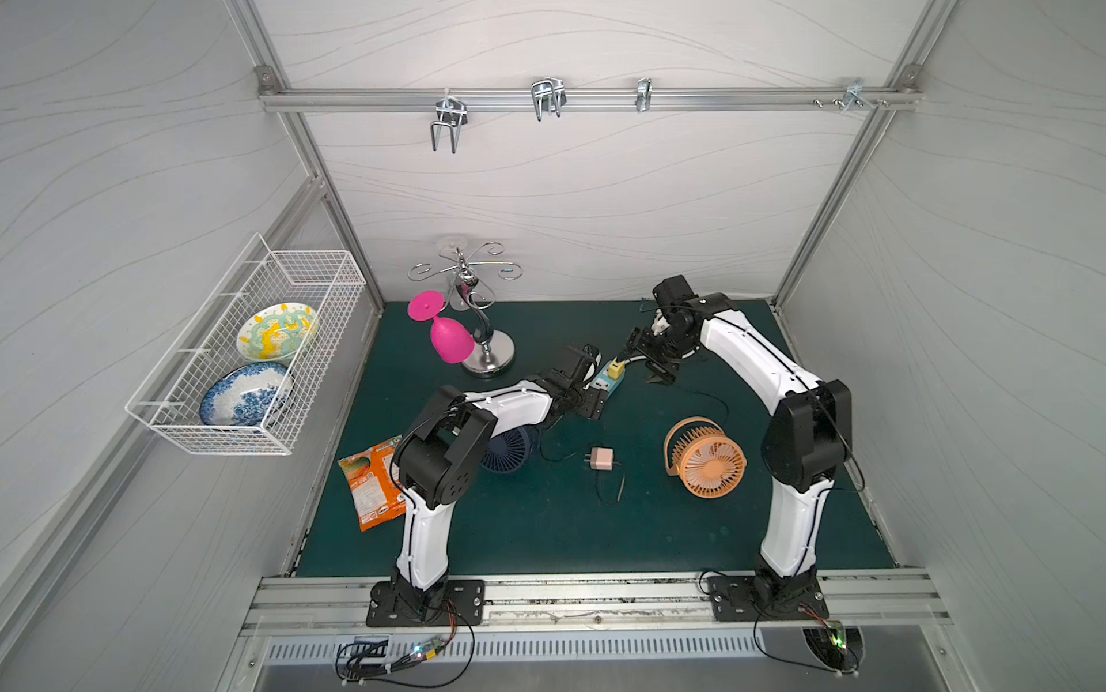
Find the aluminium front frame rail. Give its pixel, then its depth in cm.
(284, 607), 76.0 cm
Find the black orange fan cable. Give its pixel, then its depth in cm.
(712, 395), 103.5 cm
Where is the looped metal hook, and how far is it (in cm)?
(548, 94), 78.2 cm
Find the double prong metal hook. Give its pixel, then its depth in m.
(451, 111), 0.803 m
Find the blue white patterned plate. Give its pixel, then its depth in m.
(241, 396), 0.636 m
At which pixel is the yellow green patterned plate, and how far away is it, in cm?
(274, 333), 71.4 cm
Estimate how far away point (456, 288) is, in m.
0.92
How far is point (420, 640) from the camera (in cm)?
71.5
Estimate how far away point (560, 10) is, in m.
0.74
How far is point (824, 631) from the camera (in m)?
0.73
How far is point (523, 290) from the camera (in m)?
1.23
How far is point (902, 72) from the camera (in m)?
0.79
